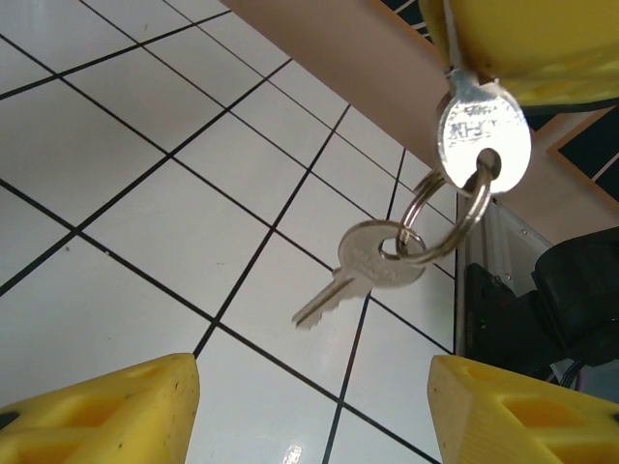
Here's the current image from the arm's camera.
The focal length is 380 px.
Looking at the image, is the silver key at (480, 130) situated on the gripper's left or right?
It's right for the silver key at (480, 130).
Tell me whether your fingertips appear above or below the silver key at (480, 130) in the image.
The fingertips appear below the silver key at (480, 130) in the image.
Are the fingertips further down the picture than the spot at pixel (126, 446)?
No.
